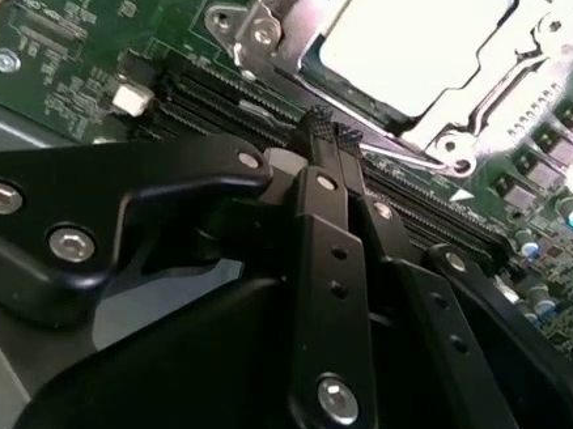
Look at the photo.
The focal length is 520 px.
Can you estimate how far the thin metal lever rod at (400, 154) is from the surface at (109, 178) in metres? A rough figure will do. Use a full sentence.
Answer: Taking depth into account, the surface at (109, 178) and the thin metal lever rod at (400, 154) are 0.11 m apart.
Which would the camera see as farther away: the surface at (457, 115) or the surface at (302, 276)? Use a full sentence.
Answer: Depth comparison of the surface at (457, 115) and the surface at (302, 276): the farther is the surface at (457, 115).
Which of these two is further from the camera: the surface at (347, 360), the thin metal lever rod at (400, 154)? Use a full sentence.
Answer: For the surface at (347, 360) versus the thin metal lever rod at (400, 154), the deeper object is the thin metal lever rod at (400, 154).
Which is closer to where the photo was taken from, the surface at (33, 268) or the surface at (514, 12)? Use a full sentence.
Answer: Between the surface at (514, 12) and the surface at (33, 268), the nearer to the camera turns out to be the surface at (33, 268).
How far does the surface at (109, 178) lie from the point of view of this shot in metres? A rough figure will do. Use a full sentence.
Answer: The camera's distance to the surface at (109, 178) comes out to 0.09 m.
